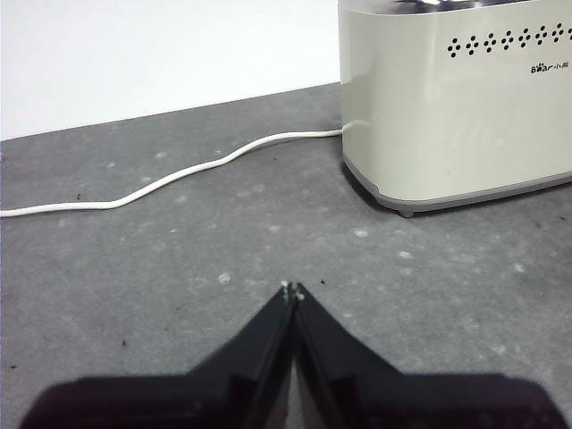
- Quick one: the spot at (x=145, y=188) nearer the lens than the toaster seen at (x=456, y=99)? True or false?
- False
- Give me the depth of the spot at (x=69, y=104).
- 67.6 cm from the camera.
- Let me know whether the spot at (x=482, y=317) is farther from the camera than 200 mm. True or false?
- True
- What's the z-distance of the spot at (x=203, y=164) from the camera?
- Its depth is about 50.6 cm.
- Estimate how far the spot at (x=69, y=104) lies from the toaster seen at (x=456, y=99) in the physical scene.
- Roughly 62.5 cm in a straight line.
